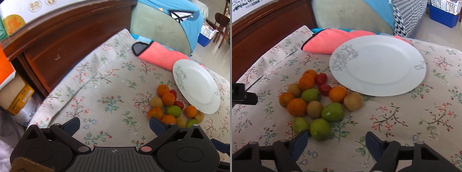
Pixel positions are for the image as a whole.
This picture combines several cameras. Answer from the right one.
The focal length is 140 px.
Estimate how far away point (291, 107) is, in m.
0.225
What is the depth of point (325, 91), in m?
0.248
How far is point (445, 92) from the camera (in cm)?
20.6
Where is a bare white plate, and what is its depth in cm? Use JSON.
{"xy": [377, 63], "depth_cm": 28.0}
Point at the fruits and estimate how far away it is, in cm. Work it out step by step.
Location: (317, 99)
Endpoints: (300, 96), (320, 94)
Span in the image = √((320 - 300)² + (96 - 94)²) = 20 px
Actual span ≈ 3.6 cm
Distance from the camera = focal length × actual span / span in the image = 140 × 3.6 / 20 = 25.2 cm
